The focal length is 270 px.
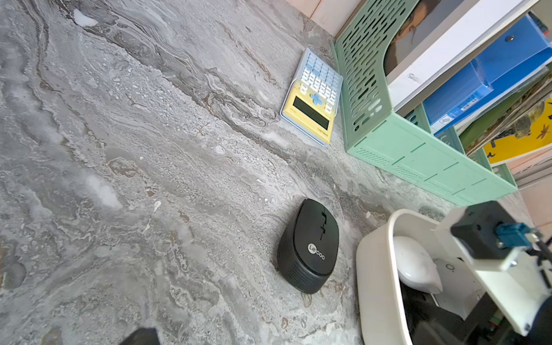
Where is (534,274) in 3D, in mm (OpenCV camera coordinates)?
(189, 70, 189)

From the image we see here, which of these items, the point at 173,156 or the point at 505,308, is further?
the point at 173,156

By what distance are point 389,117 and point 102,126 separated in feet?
1.014

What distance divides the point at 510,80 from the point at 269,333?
0.392 meters

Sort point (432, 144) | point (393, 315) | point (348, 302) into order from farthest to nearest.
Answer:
point (432, 144) → point (348, 302) → point (393, 315)

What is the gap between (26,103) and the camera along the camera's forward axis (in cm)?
22.0

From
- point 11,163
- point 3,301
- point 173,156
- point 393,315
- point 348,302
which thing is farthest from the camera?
point 348,302

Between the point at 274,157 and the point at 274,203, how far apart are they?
0.186 ft

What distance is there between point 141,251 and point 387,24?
0.422 meters

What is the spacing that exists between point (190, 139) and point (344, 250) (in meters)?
0.204

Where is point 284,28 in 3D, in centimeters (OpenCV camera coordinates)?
(1.6, -22.8, 46.9)

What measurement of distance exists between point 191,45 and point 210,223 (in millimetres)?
211

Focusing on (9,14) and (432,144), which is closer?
(9,14)

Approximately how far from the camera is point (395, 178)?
431mm

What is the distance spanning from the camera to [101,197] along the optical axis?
21.5 cm

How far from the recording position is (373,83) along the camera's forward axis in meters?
0.390

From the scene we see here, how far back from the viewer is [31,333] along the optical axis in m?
0.164

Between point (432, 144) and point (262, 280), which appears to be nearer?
point (262, 280)

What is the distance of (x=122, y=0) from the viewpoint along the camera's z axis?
0.317 metres

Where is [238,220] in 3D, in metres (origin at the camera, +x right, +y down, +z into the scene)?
(-0.036, 0.044, 0.263)

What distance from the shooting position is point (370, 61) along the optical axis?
413mm

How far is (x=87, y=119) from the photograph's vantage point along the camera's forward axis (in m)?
0.238

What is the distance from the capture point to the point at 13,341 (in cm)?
15.9
